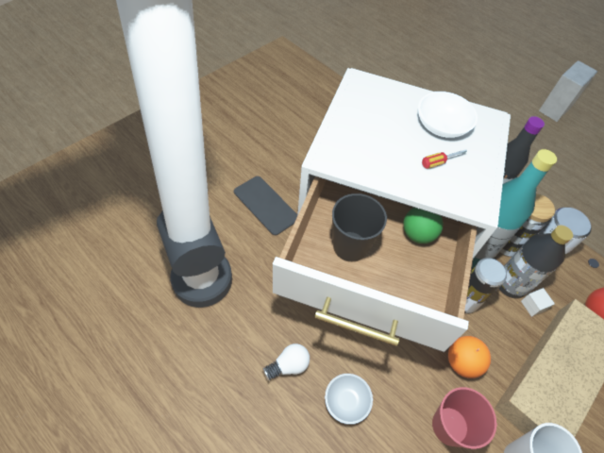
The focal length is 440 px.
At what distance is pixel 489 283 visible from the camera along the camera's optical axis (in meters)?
0.733

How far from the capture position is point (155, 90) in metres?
0.442

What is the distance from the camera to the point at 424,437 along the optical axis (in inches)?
28.29

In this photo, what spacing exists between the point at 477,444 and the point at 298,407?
0.926 feet

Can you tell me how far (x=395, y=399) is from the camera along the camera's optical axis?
0.749 metres

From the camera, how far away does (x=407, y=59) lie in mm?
2715

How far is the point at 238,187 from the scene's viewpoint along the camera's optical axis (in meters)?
0.968

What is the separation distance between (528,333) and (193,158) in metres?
0.695

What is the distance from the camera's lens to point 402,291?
2.359 ft

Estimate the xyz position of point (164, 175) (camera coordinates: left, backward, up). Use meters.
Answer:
(0.168, -0.550, 0.063)

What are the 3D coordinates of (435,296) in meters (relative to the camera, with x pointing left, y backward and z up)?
(-0.220, -0.717, -0.115)

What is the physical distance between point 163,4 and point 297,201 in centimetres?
61.5

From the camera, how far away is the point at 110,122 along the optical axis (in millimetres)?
2275

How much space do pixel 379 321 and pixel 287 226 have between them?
333 mm

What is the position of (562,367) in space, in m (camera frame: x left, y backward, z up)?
(-0.443, -0.733, -0.240)

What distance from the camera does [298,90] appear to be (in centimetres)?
116.5

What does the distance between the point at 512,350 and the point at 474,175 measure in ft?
1.135

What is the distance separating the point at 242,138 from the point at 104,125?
1503 mm
